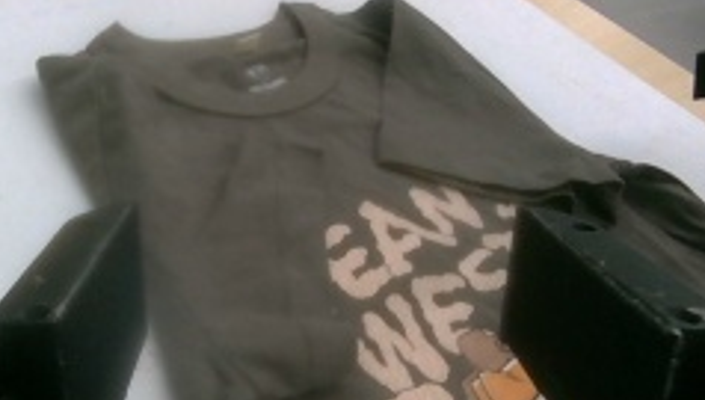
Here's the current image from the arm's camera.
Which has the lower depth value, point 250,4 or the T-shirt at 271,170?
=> The T-shirt at 271,170.
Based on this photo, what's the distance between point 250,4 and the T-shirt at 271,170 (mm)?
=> 145 millimetres.
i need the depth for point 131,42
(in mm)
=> 307 millimetres.
